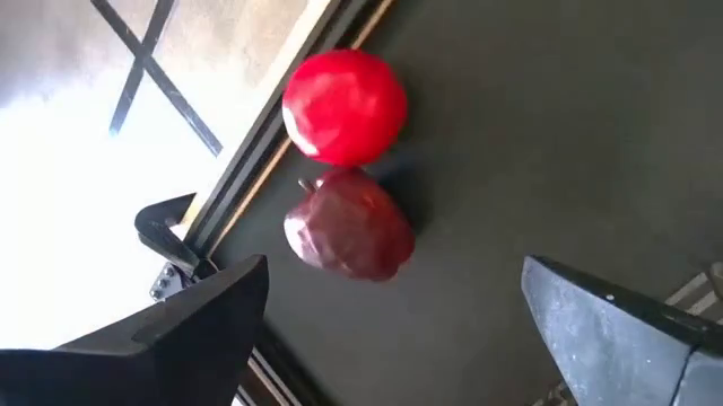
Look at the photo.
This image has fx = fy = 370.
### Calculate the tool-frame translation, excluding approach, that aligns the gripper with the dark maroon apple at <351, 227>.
1.8 cm left, then 2.5 cm down

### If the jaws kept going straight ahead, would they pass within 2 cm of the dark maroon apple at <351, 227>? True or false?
false

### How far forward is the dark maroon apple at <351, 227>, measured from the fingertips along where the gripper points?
around 9.1 cm

